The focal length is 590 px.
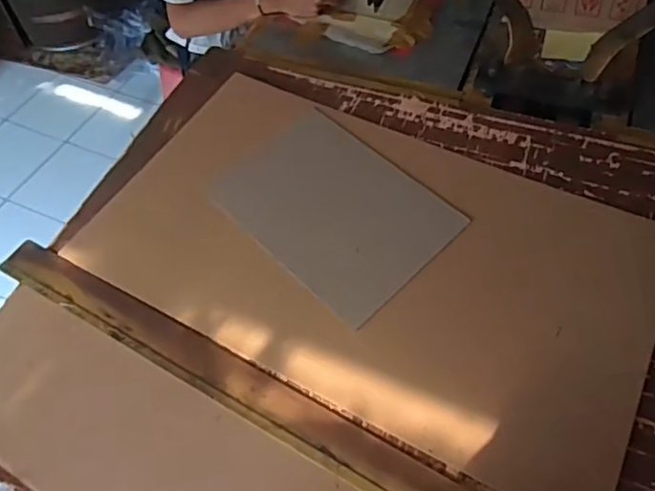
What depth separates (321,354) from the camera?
0.755 meters

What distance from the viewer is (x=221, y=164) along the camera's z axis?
2.989 feet

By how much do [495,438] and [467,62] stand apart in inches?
26.47

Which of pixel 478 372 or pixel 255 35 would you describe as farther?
pixel 255 35

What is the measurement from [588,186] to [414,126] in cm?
29.2

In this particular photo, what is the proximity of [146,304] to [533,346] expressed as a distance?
0.509m

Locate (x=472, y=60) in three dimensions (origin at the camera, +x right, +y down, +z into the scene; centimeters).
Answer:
(27.0, -34.3, 104.6)

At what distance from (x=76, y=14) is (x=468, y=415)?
2.558 meters

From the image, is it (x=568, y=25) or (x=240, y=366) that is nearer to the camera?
(x=240, y=366)

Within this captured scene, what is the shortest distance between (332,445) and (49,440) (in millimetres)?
335

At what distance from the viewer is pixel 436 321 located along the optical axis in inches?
29.84

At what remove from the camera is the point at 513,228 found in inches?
31.74

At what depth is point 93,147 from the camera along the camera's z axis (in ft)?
7.502

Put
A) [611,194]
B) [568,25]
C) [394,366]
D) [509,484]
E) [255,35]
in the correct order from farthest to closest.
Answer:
[255,35], [568,25], [611,194], [394,366], [509,484]

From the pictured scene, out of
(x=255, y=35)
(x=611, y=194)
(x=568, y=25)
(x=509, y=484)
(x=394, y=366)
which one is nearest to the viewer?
(x=509, y=484)

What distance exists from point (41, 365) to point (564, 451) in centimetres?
64.6

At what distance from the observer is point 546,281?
2.507 ft

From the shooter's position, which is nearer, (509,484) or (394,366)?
(509,484)

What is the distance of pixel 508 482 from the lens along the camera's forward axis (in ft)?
2.154

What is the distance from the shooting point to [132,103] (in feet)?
8.255

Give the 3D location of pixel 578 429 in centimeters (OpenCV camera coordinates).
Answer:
(29.0, 21.0, 67.3)

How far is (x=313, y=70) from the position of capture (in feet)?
3.583

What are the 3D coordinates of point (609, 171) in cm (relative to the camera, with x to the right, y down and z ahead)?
(43.7, -11.5, 87.3)
